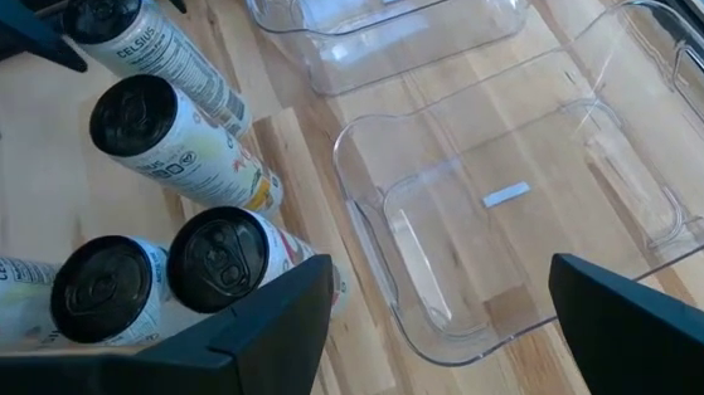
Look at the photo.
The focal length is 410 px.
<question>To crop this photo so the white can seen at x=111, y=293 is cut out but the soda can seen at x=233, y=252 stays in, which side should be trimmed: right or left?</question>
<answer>left</answer>
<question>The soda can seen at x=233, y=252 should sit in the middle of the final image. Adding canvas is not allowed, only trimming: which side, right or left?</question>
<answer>right</answer>
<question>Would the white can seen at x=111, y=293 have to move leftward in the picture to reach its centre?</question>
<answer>no</answer>
